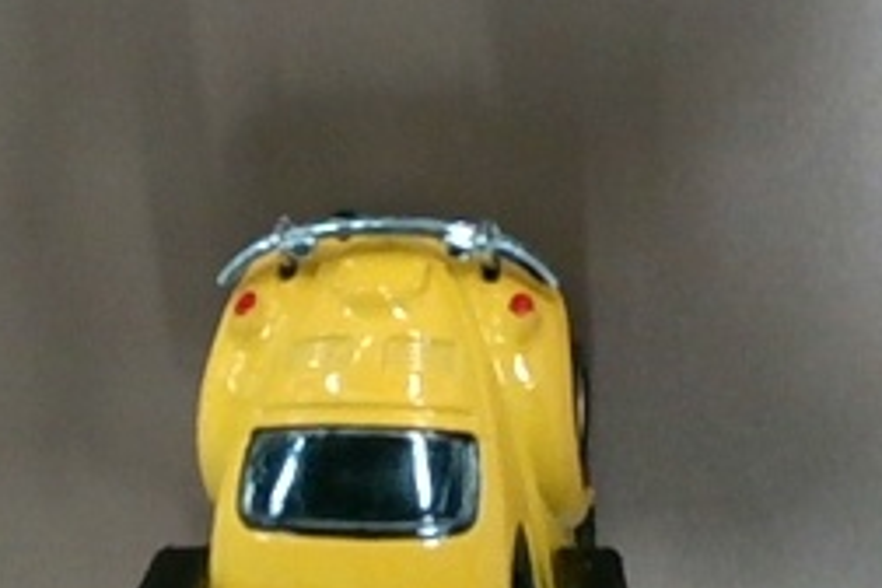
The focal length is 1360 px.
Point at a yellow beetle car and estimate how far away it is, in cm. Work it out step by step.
Location: (393, 390)
Edges: (211, 574), (551, 574)
Apparent size = 551 − 211 = 340 px
Real size ≈ 3.6 cm
Depth = focal length × real size ÷ apparent size = 1360 × 3.6 ÷ 340 = 14.4 cm
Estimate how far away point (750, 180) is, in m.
0.161
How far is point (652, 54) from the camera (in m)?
0.159
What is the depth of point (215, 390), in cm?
14.8
